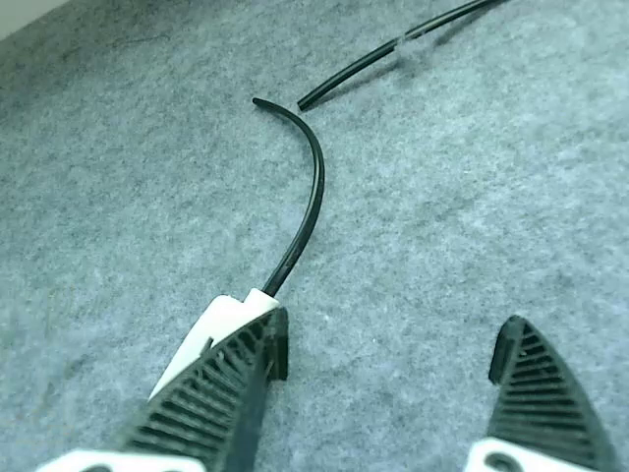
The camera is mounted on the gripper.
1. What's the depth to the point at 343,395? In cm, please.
15 centimeters
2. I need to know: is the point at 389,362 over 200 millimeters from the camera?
No
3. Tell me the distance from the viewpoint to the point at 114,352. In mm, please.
190 millimeters
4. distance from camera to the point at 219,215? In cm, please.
20 centimeters
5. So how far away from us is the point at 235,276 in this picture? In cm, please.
19 centimeters
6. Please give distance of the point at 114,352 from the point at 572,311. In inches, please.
7 inches
